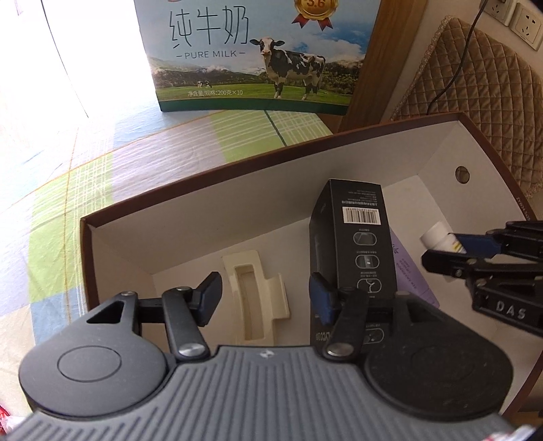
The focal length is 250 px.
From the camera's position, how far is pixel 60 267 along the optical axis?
21.5 centimetres

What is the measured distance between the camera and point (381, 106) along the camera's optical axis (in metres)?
0.661

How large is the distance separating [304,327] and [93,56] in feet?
2.585

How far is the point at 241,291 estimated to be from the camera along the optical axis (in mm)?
198

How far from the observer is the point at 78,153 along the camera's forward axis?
29.3 cm

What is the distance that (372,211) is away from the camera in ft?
0.561

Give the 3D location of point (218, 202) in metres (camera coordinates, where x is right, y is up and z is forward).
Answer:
(-0.032, 0.009, 0.165)

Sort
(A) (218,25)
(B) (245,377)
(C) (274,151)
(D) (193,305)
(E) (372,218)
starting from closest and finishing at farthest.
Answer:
1. (B) (245,377)
2. (D) (193,305)
3. (C) (274,151)
4. (E) (372,218)
5. (A) (218,25)

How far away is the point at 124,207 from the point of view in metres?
0.131

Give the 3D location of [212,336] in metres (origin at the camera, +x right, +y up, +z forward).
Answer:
(-0.047, -0.104, 0.198)

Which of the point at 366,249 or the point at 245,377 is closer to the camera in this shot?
the point at 245,377

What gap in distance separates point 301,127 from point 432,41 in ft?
1.486

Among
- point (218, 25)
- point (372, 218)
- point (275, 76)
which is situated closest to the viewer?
point (372, 218)

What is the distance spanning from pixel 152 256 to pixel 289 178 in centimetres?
12.5

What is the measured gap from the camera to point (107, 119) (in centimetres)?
32.7

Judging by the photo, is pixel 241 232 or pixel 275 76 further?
pixel 275 76

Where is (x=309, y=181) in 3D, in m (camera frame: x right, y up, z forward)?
(0.032, 0.026, 0.190)

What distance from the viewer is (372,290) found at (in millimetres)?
146

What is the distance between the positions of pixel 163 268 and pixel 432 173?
323 mm

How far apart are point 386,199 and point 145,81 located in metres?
0.436

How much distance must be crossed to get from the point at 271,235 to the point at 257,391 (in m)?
0.200

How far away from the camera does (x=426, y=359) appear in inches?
1.90
